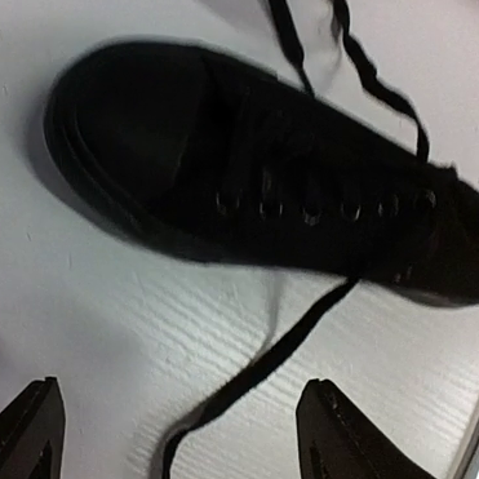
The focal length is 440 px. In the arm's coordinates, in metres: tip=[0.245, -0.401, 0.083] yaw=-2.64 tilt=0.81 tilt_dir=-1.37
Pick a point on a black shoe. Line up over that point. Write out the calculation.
Black shoe: at (211, 159)
Spot straight below the gripper: (129, 365)
Gap right in the image ≈ 0.018 m
Gap up in the image ≈ 0.073 m
Image right, in the arm's axes = (cos(yaw), sin(yaw)) = (cos(-2.64), sin(-2.64)) = (-0.877, -0.481)
Image up, in the arm's axes = (-sin(yaw), cos(yaw)) = (0.481, -0.877)
Move = gap right * image right + gap up * image up = 0.018 * (-0.877, -0.481) + 0.073 * (0.481, -0.877) = (0.019, -0.073) m
New position = tip + move = (0.245, -0.401) + (0.019, -0.073) = (0.264, -0.474) m
Length of the move = sqrt(0.019^2 + (-0.073)^2) = 0.075 m
Lined up to begin with (within 0.02 m)? 0.075 >= 0.02, so no
